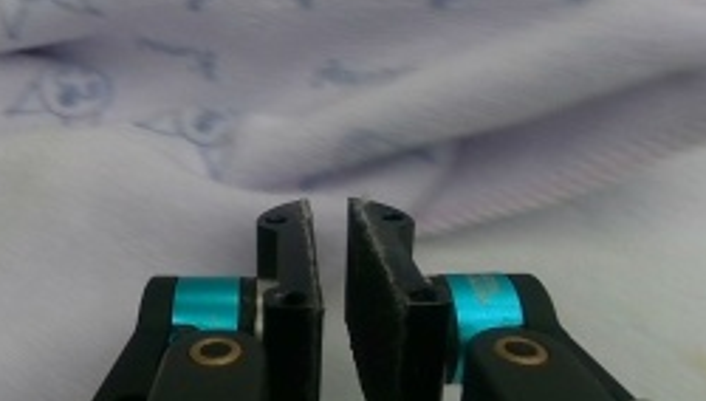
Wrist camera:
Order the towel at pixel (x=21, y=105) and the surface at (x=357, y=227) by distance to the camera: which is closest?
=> The surface at (x=357, y=227)
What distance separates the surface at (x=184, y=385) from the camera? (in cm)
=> 6.1 cm
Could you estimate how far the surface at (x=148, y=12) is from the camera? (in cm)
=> 14.6 cm
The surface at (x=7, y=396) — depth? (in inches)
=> 3.9 in
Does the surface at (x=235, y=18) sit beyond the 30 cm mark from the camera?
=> No
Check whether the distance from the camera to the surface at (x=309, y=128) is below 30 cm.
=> Yes
